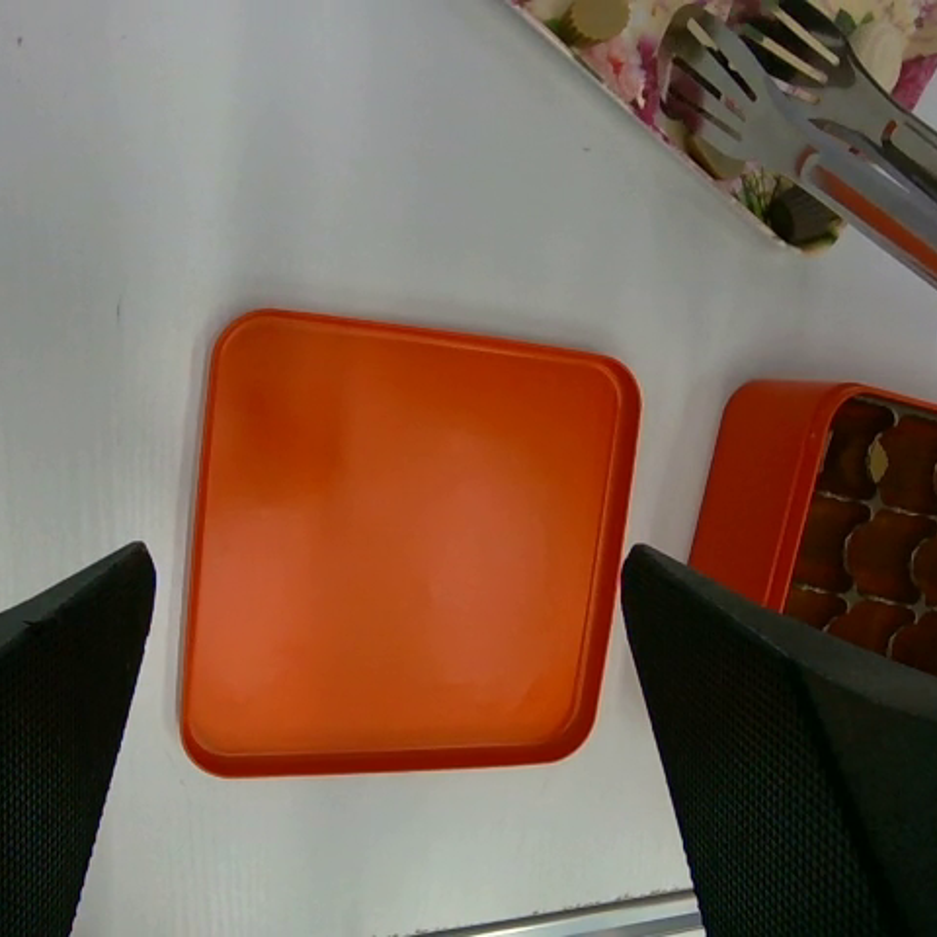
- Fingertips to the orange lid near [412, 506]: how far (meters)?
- 0.172 m
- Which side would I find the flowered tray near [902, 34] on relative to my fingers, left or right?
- right
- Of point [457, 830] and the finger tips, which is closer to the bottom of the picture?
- point [457, 830]
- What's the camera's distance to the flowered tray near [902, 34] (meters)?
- 0.362 m
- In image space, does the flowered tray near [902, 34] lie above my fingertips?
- yes
